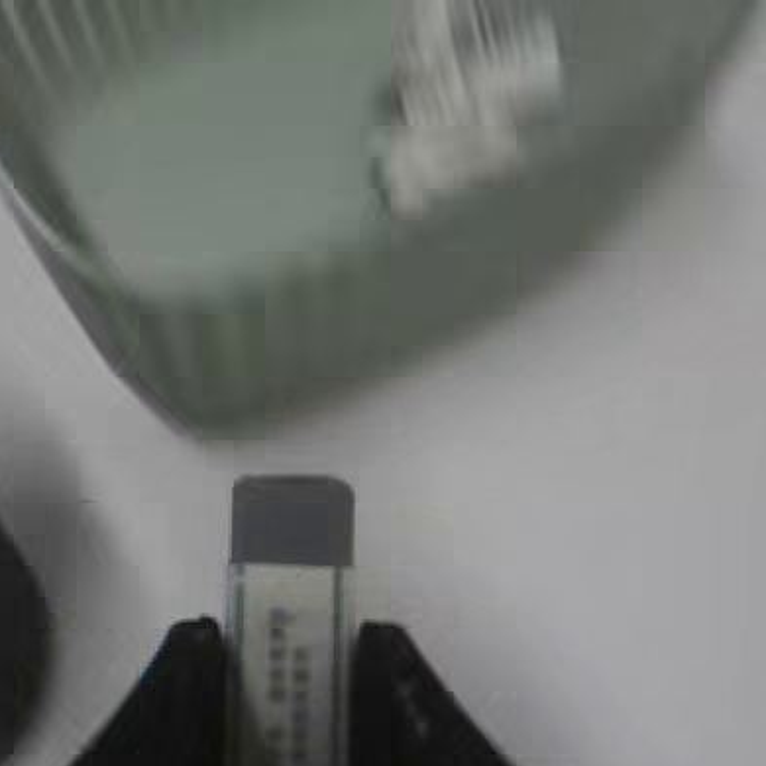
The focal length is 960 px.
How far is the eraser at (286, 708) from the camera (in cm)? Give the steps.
Real size: about 1.3 cm
Opposite edges: (229, 707), (349, 711)
Apparent size = sqrt((349 - 229)^2 + (711 - 707)^2) = 120 px
Depth = focal length * real size / apparent size = 960 * 1.3 / 120 = 10.4 cm
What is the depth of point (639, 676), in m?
0.260
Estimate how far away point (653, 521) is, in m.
0.276
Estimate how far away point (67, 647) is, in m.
0.258
